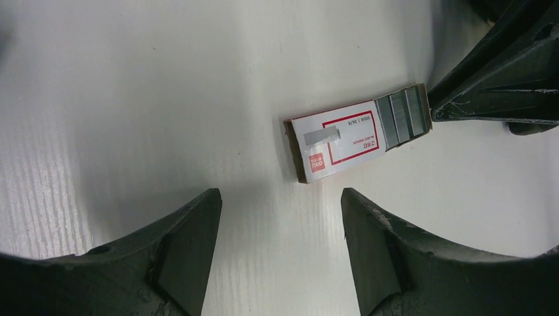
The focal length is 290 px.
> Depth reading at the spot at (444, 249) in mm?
72
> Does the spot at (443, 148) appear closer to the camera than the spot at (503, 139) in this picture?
yes
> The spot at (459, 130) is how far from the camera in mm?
258
